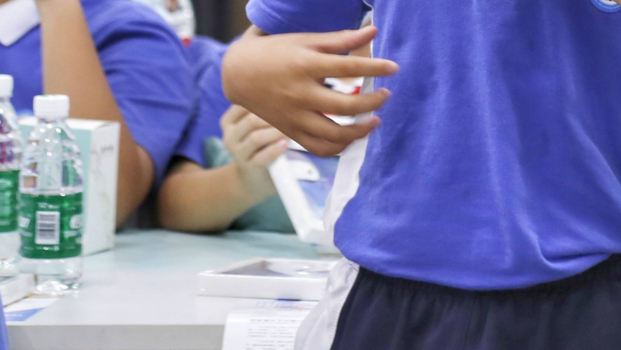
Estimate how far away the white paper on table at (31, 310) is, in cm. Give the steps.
Edge pixels: (5, 320), (54, 300)
Physical size ≈ 5.7 cm
Size in pixels = sqrt((54 - 5)^2 + (320 - 300)^2) = 53 px
Focal length ≈ 4160 px
Depth = focal length * physical size / size in pixels = 4160 * 5.7 / 53 = 447.4 cm
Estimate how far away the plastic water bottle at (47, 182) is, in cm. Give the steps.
Edge pixels: (51, 95), (51, 294)
Physical size ≈ 21.9 cm
Size in pixels = 294 - 95 = 199 px
Depth = focal length * physical size / size in pixels = 4160 * 21.9 / 199 = 457.8 cm
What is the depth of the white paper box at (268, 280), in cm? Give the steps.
Edge pixels: (198, 278), (326, 280)
Physical size ≈ 13.9 cm
Size in pixels = sqrt((326 - 198)^2 + (280 - 278)^2) = 128 px
Depth = focal length * physical size / size in pixels = 4160 * 13.9 / 128 = 451.8 cm
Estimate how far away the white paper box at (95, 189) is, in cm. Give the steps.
Edge pixels: (84, 119), (85, 255)
Physical size ≈ 15.3 cm
Size in pixels = sqrt((85 - 84)^2 + (255 - 119)^2) = 136 px
Depth = focal length * physical size / size in pixels = 4160 * 15.3 / 136 = 468.0 cm
